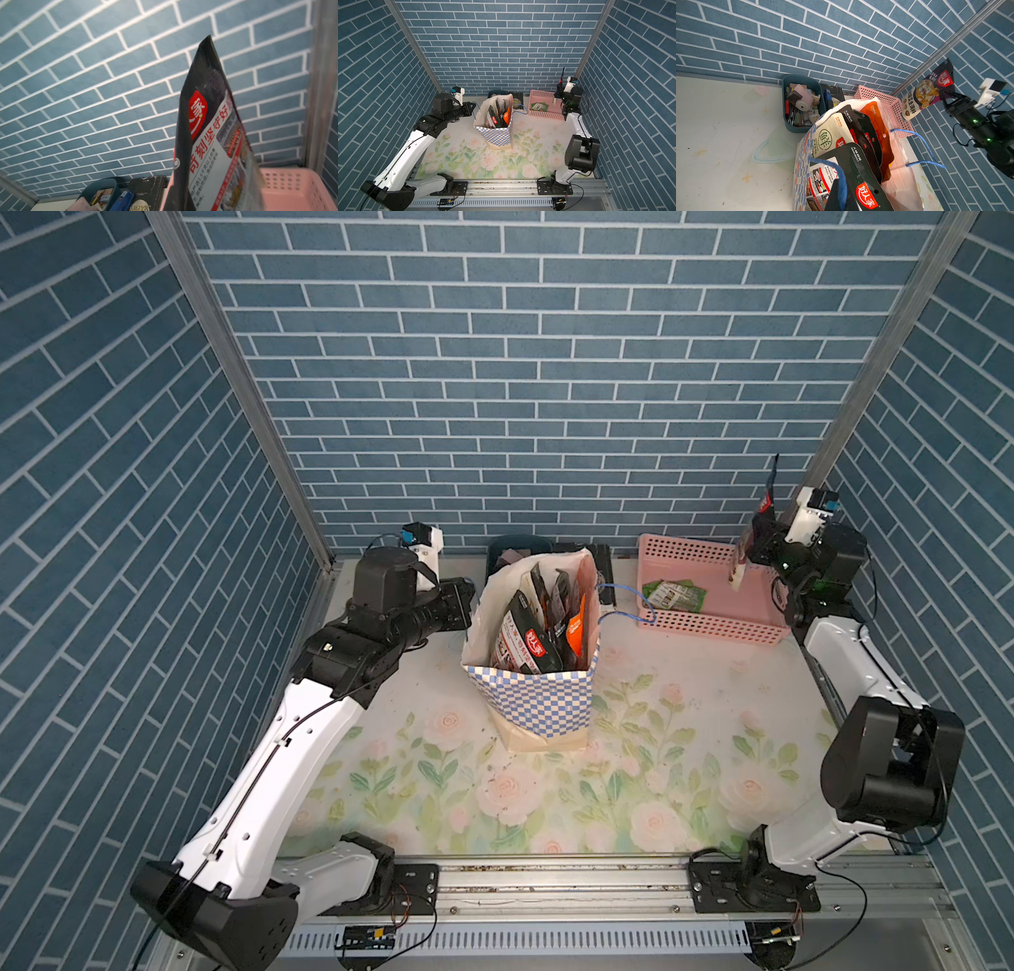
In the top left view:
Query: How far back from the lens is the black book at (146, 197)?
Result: 46.2 centimeters.
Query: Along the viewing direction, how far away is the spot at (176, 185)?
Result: 6.2 centimeters.
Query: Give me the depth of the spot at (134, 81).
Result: 34.9 centimeters.
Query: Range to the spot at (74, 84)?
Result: 38.2 centimeters.
